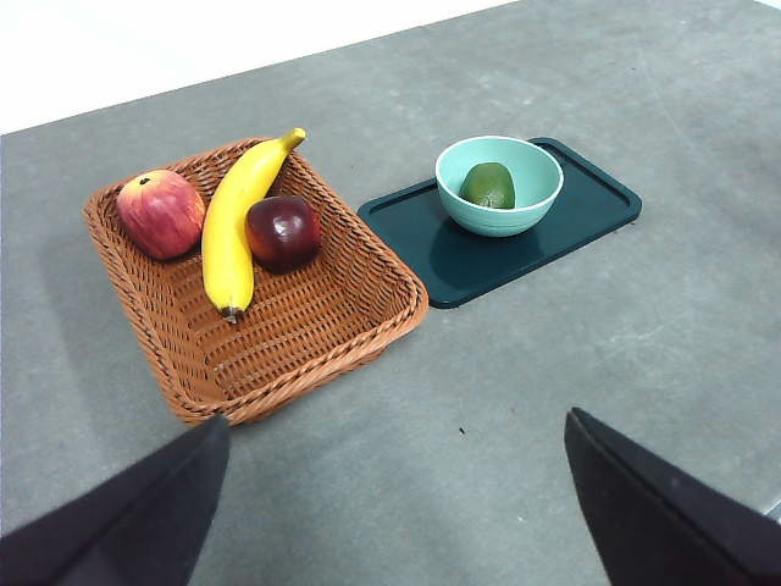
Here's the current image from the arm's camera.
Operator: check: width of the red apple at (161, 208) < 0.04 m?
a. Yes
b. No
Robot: b
